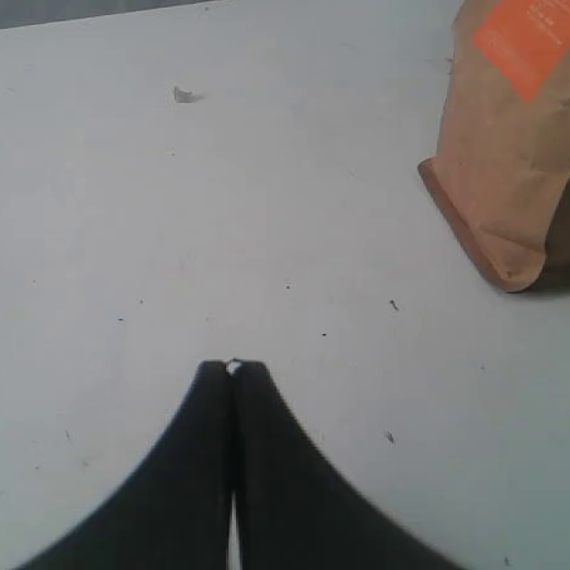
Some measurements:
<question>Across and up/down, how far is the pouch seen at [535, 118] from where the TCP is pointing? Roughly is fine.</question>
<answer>right: 13 cm, then up: 3 cm</answer>
